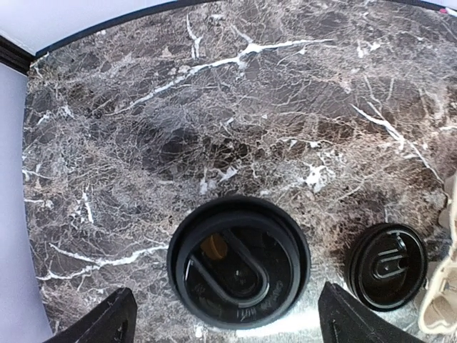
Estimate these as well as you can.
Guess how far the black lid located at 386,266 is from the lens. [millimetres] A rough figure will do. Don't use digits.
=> One hundred ninety-eight millimetres.
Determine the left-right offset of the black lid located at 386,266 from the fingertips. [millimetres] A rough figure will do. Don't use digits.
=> Right: one hundred sixty-four millimetres.
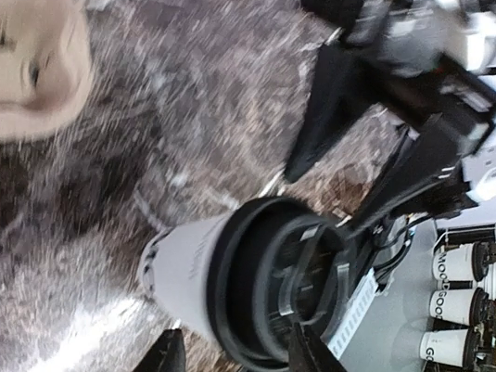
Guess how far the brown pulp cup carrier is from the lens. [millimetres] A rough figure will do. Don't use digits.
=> One hundred seventy-two millimetres.
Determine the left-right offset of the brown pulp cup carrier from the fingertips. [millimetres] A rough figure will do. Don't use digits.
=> Left: one hundred forty-six millimetres.
